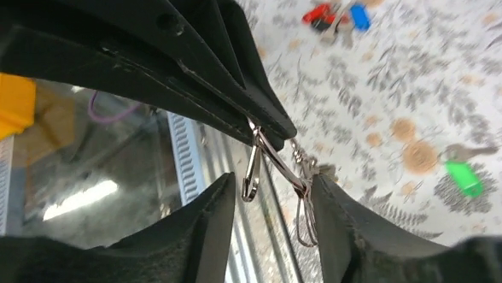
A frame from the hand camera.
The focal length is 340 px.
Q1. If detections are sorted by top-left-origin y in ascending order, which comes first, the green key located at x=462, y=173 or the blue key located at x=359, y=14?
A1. the blue key

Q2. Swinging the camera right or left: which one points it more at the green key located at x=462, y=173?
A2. right

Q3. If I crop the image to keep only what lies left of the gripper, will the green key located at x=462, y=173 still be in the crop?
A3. no

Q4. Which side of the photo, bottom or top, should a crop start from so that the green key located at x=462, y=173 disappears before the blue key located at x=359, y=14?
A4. bottom

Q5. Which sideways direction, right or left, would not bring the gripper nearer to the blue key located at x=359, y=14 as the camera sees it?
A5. left

